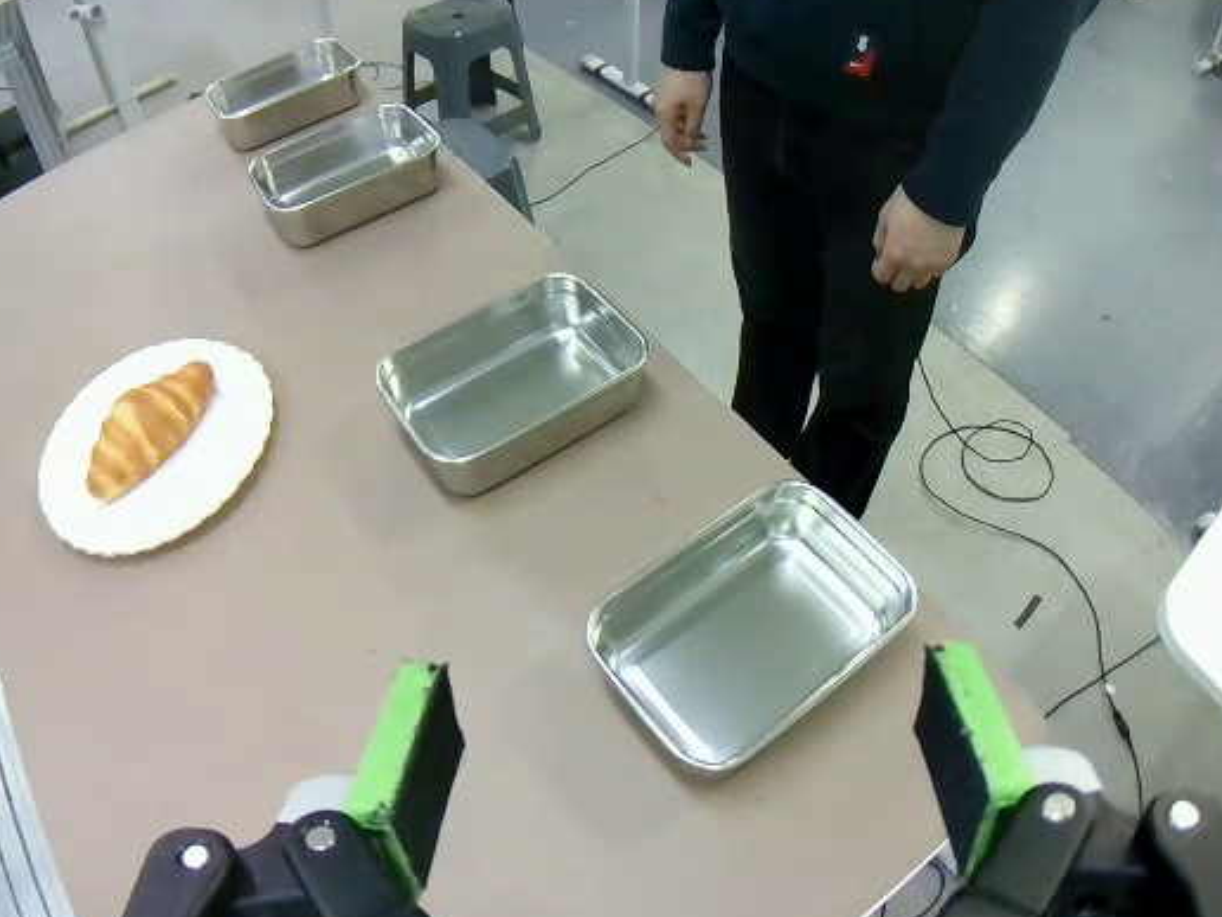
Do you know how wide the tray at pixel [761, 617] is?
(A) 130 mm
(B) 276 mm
(A)
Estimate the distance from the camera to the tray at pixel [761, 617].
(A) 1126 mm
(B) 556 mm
(B)
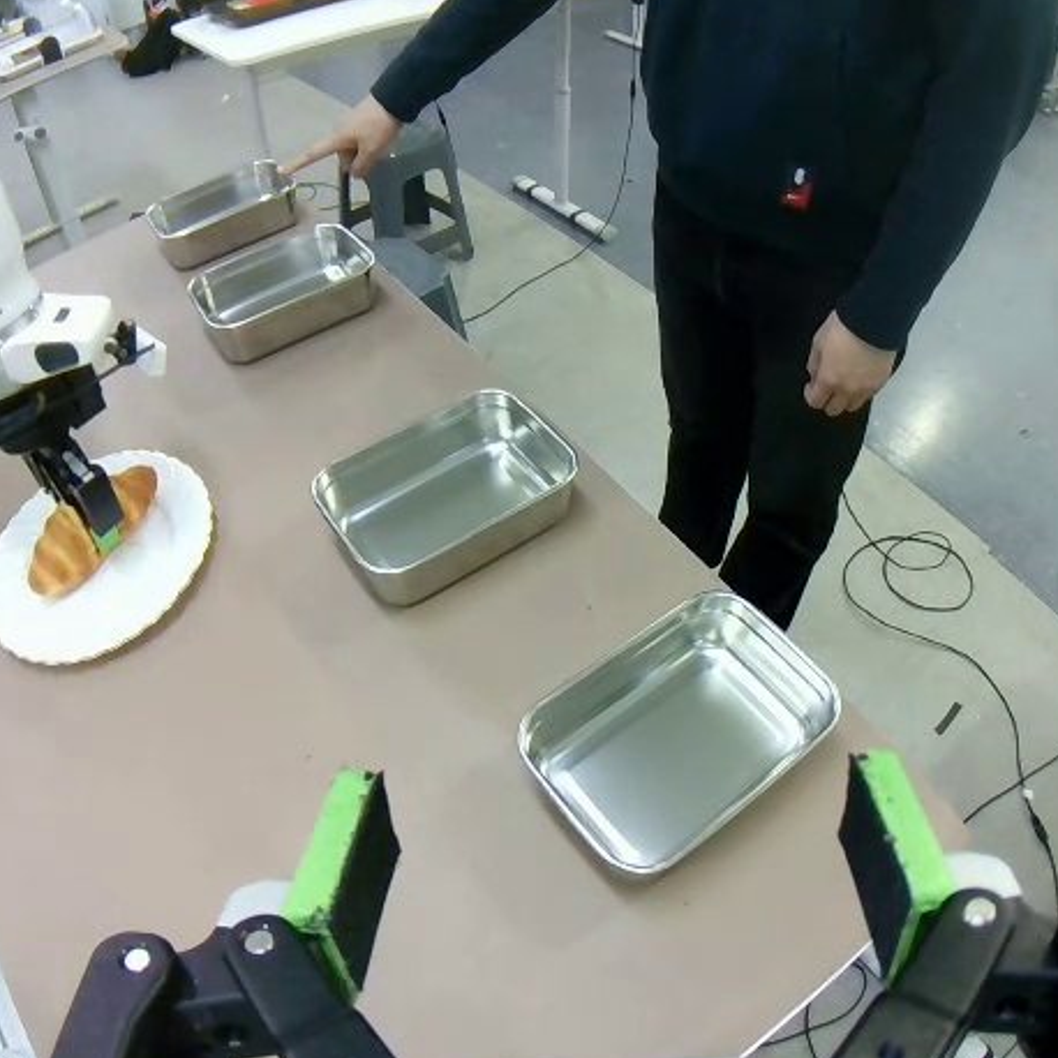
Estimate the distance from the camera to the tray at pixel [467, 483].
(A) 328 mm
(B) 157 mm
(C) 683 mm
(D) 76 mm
(C)
